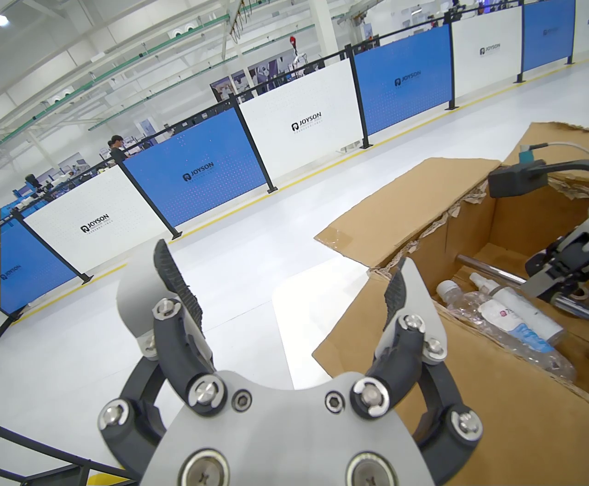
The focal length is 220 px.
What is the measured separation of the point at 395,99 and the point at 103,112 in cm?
909.5

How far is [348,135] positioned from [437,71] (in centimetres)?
143.1

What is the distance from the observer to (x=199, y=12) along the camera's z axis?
5.962 m

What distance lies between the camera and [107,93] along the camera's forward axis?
6868 millimetres

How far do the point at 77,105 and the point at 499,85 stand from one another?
1103.4 cm

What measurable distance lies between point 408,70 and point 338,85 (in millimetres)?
951

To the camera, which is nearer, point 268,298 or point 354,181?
point 268,298

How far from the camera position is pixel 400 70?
256.3 cm

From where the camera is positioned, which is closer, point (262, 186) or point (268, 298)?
point (268, 298)

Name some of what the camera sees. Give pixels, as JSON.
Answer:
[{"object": "rod", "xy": [492, 271]}, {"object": "box", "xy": [506, 414]}]

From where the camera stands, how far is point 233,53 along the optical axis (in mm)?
7472

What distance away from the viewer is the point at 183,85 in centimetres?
748.5

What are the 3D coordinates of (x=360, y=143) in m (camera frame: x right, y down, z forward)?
(1.004, -1.409, 2.951)

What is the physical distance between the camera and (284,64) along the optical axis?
7.903 meters

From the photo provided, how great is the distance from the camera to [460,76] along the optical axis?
2.751 m

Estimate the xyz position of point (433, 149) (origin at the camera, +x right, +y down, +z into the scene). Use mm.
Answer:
(1533, -1021, 2226)

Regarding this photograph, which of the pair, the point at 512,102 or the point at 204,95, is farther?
the point at 204,95

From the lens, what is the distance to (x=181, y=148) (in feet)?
8.045
